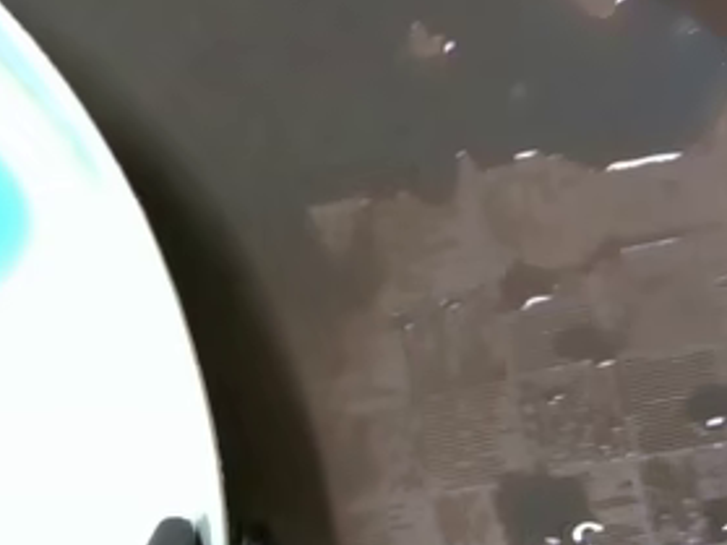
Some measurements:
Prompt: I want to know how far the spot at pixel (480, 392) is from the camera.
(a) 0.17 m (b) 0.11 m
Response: (b)

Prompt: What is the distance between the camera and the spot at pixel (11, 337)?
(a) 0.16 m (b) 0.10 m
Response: (b)

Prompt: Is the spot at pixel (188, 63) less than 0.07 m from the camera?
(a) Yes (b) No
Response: (b)

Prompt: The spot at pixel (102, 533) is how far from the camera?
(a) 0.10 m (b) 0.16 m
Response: (a)

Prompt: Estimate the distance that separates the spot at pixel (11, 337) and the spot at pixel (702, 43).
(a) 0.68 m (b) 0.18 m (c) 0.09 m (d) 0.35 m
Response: (c)

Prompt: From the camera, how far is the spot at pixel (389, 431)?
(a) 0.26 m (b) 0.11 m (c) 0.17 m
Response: (b)

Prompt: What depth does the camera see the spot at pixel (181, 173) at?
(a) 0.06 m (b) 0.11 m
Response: (b)

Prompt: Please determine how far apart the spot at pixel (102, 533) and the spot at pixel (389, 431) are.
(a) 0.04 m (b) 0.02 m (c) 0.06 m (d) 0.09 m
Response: (a)

